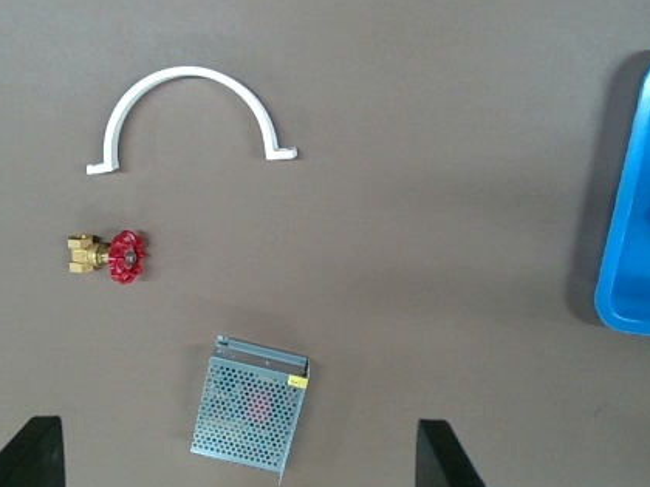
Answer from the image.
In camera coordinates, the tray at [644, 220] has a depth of 59.5 centimetres.
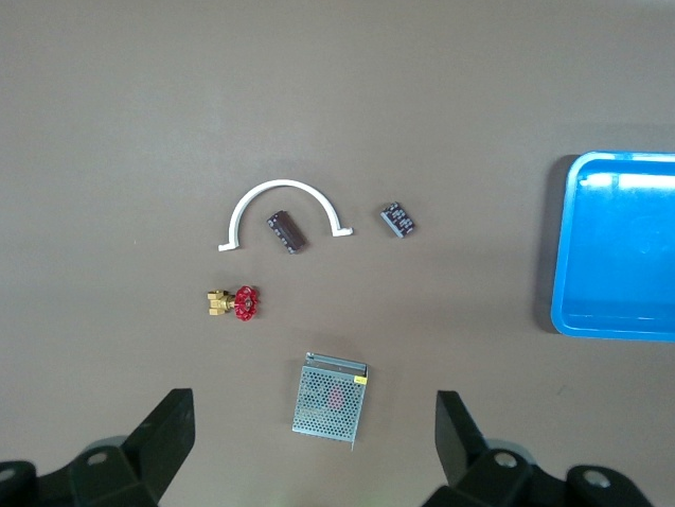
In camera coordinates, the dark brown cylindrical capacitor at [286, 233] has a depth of 60.1 centimetres.
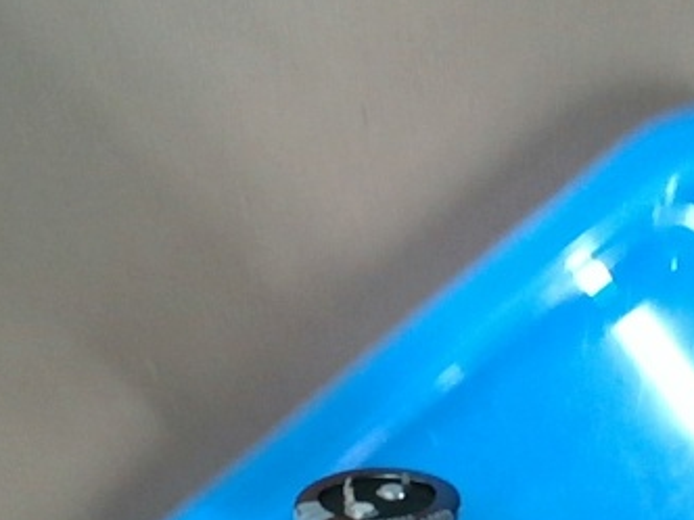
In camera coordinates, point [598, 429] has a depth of 21.4 centimetres.
